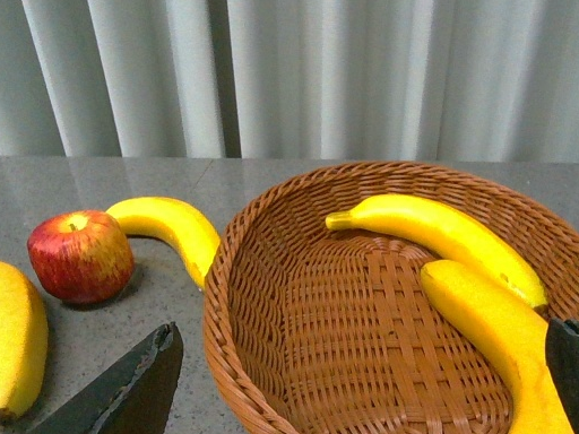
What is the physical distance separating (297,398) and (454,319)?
12.2 cm

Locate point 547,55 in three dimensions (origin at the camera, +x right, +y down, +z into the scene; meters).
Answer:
(0.342, -0.214, 0.581)

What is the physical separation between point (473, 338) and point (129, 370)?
0.847 ft

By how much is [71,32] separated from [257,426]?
0.602 metres

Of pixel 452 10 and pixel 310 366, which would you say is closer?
pixel 310 366

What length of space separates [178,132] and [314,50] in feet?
0.785

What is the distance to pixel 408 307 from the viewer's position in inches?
13.12

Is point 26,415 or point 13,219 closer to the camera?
point 26,415

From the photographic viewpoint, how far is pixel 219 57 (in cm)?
60.7

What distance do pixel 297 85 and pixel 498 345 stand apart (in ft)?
1.560

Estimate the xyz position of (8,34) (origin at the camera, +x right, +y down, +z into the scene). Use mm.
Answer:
(-371, -241, 620)

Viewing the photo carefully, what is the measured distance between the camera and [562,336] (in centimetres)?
8.9

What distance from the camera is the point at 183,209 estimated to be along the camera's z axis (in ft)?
1.392

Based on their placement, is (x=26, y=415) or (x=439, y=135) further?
(x=439, y=135)

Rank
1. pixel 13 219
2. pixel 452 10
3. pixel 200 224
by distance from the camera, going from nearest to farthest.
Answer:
1. pixel 200 224
2. pixel 13 219
3. pixel 452 10

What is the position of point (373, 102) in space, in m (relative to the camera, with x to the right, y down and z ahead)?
(0.121, -0.164, 0.642)

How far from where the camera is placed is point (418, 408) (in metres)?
0.255

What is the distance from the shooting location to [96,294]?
0.355m

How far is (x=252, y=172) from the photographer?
0.610 metres

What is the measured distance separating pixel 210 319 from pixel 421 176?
10.15 inches

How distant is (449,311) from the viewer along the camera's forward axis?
1.005 feet

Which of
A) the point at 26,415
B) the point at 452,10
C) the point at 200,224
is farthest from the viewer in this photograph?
the point at 452,10

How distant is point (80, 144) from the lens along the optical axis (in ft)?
2.223
